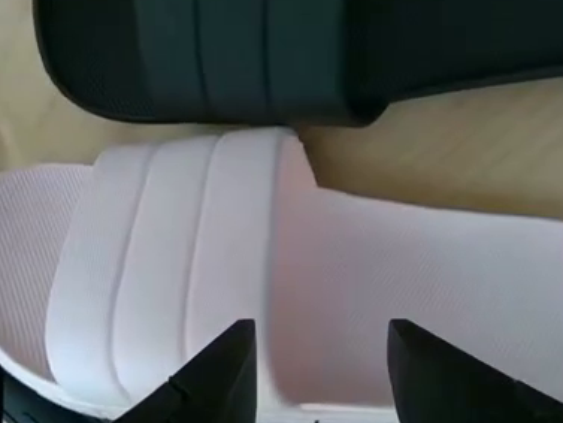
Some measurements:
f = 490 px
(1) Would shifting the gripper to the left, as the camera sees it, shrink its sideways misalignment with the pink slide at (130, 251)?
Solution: yes
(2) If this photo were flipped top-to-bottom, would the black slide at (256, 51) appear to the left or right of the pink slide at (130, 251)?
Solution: right
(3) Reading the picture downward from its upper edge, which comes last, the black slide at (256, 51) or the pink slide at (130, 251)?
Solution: the pink slide
